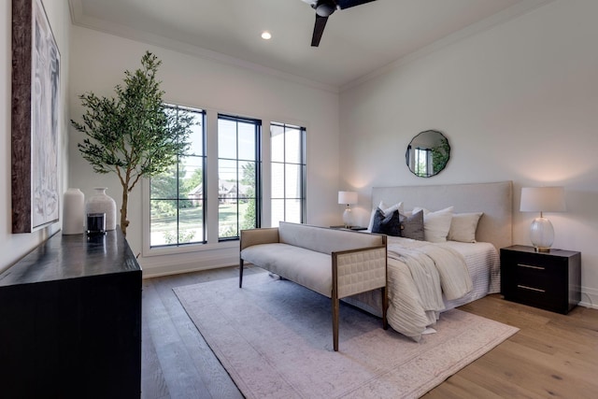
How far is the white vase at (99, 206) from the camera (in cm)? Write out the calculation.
Endpoints: (105, 187), (105, 230)
True size ≈ 34.9 cm
Size in the image = 230 - 187 = 43 px
Focal length ≈ 290 px
Distance from the camera = focal length * true size / size in the image = 290 * 34.9 / 43 = 235.4 cm
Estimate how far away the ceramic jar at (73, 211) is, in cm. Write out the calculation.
Endpoints: (75, 188), (73, 234)
True size ≈ 33.7 cm
Size in the image = sqrt((75 - 73)^2 + (234 - 188)^2) = 46 px
Distance from the camera = focal length * true size / size in the image = 290 * 33.7 / 46 = 212.5 cm
